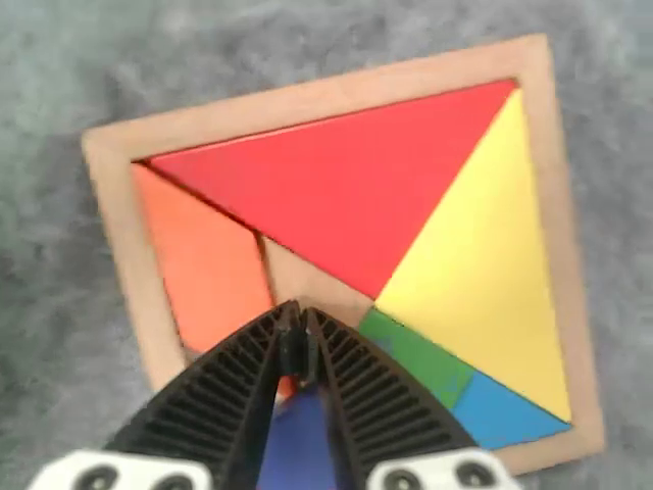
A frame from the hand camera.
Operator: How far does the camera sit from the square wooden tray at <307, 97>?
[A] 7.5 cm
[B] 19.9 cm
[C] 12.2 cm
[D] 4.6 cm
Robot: [C]
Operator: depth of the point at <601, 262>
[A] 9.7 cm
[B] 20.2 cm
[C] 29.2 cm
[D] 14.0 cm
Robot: [D]
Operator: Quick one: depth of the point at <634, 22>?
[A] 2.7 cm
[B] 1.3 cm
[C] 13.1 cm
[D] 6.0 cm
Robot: [C]
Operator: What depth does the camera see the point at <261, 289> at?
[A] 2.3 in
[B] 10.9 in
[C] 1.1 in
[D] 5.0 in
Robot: [D]
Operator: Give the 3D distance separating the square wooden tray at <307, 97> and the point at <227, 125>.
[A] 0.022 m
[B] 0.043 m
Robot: [A]
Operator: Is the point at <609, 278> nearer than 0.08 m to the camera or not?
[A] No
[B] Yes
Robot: [A]
